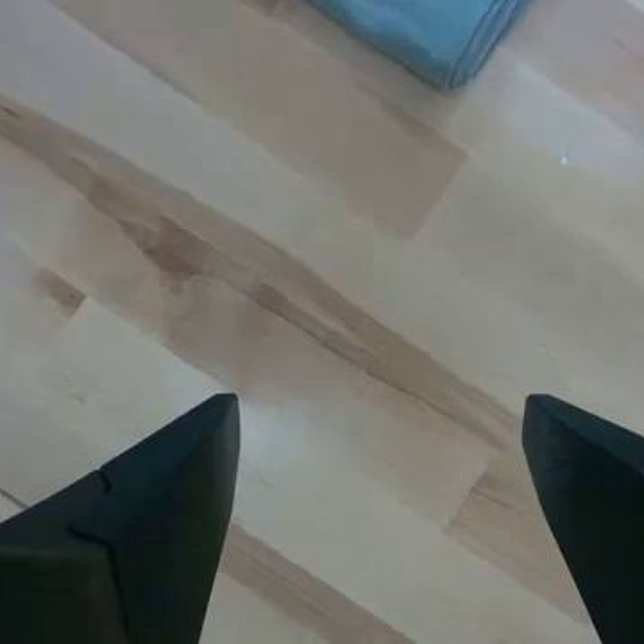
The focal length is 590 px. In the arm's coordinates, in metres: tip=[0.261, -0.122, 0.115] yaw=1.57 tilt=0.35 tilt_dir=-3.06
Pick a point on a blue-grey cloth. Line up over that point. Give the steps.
Blue-grey cloth: at (439, 34)
Going straight down, the gripper lands at: (378, 363)
Offset right in the picture ≈ 0.021 m
Offset up in the picture ≈ 0.123 m
Picture right, in the arm's axes = (cos(yaw), sin(yaw)) = (cos(1.57), sin(1.57)) = (0.001, 1.000)
Picture up, in the arm's axes = (-sin(yaw), cos(yaw)) = (-1.000, 0.001)
Move = offset right × picture right + offset up × picture up = 0.021 × (0.001, 1.000) + 0.123 × (-1.000, 0.001) = (-0.123, 0.021) m
Goal = tip + move = (0.261, -0.122) + (-0.123, 0.021) = (0.138, -0.101) m
Distance to move = √((-0.123)² + 0.021²) = 0.125 m
Lined up already (within 0.02 m)? 0.125 ≥ 0.02, so no
